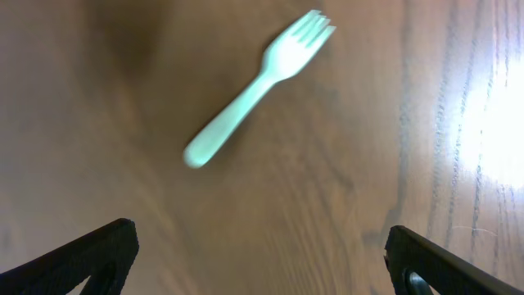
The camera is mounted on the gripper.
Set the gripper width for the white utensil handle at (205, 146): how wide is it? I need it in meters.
0.018 meters.

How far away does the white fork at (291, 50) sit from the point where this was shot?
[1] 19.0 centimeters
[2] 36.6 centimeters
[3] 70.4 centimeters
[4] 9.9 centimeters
1

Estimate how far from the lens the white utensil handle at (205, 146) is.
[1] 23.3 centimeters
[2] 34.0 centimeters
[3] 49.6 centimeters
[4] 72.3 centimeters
1

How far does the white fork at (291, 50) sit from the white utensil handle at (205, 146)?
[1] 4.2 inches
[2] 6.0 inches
1

